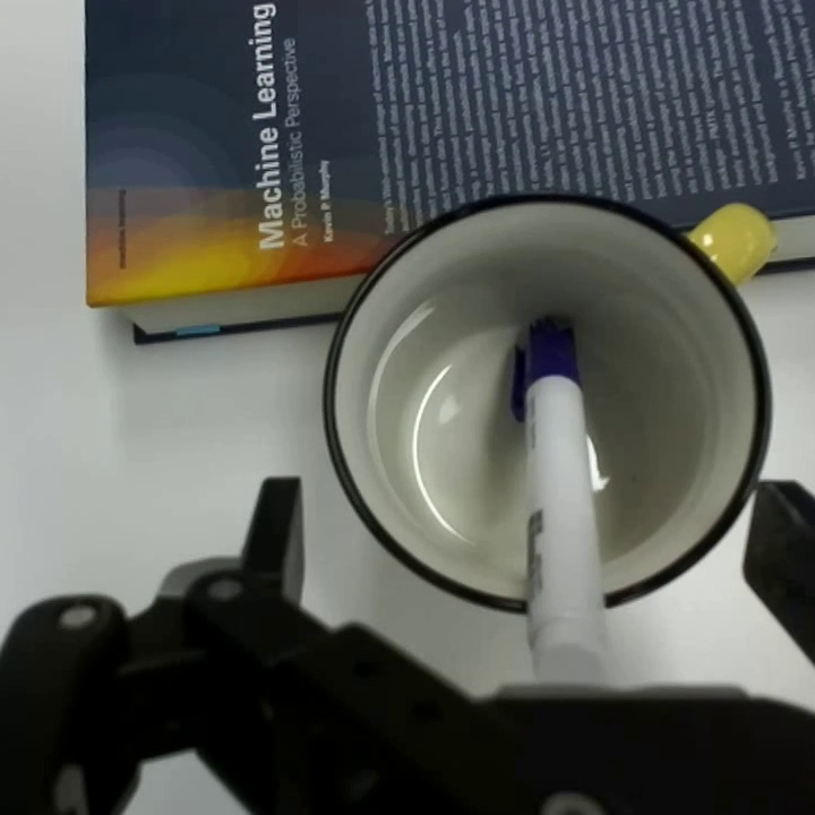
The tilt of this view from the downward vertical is 13°.
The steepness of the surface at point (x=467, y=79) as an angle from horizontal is 1°.
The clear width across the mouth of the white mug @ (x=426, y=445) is 9 cm.
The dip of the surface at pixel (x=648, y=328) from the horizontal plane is 70°.
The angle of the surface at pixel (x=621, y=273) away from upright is 19°.
